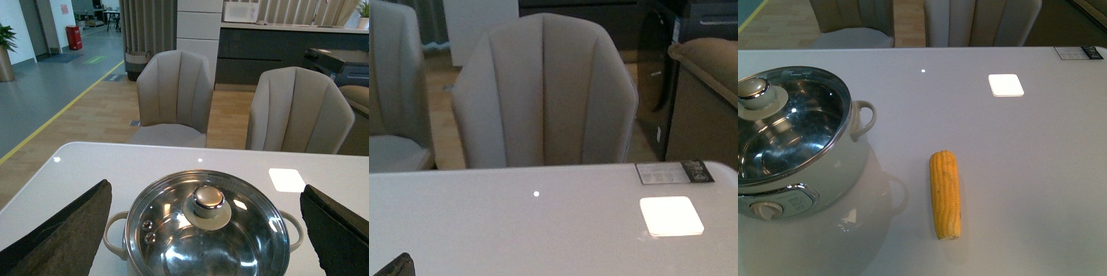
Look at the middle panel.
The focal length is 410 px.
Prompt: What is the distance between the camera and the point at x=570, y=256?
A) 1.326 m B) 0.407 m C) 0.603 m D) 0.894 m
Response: C

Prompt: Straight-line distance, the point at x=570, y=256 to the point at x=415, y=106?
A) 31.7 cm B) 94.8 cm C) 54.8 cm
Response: B

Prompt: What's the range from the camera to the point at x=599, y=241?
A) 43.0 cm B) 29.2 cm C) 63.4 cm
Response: C

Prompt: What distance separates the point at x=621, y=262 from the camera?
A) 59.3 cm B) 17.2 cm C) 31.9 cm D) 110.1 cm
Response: A

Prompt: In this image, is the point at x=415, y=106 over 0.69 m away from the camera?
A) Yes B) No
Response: A

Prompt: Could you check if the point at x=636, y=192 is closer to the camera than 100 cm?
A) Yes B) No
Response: A

